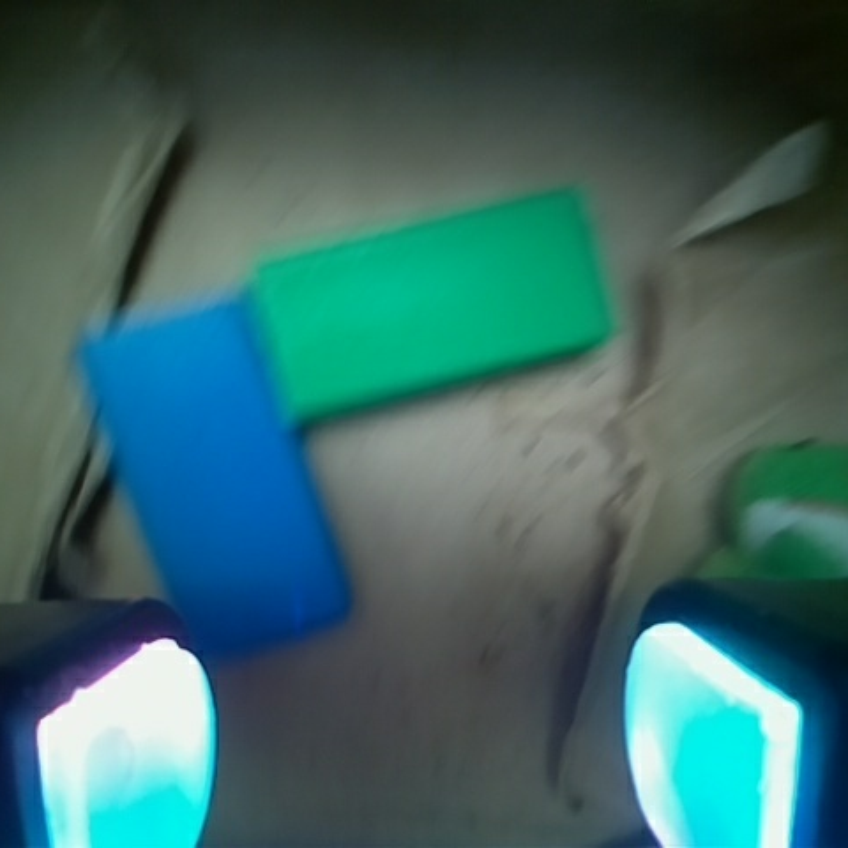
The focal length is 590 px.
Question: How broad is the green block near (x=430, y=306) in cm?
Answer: Around 2.8 centimeters across.

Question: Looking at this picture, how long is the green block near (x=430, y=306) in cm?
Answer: It's 6.0 centimeters long.

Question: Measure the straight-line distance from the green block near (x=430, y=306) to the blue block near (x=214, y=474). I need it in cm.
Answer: The distance is about 4.5 centimeters.

